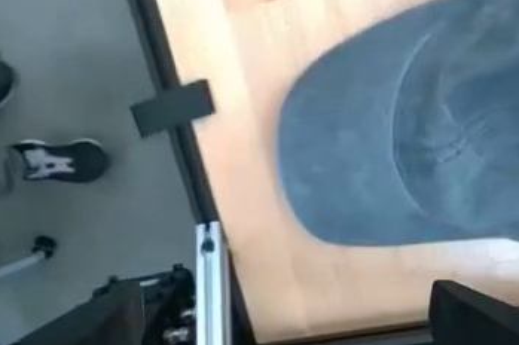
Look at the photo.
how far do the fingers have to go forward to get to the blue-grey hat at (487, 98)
About 19.2 centimetres
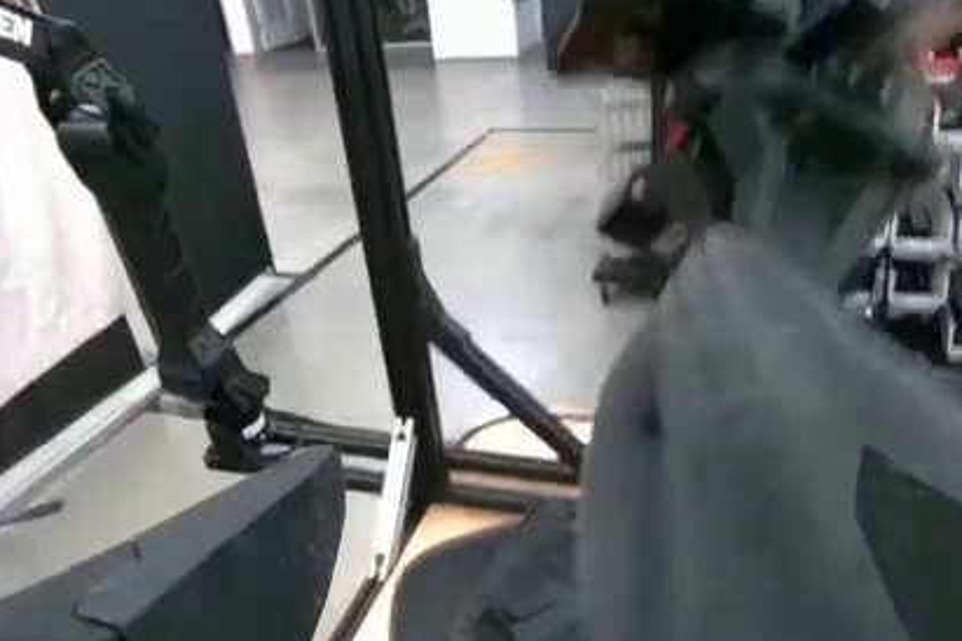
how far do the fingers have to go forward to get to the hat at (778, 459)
About 4.5 centimetres
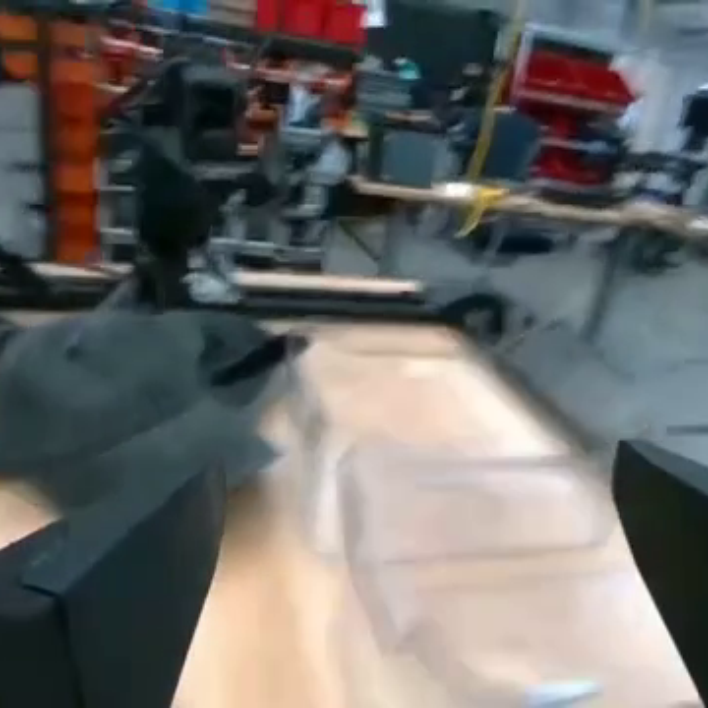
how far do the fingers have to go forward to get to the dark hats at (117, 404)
About 29.3 centimetres
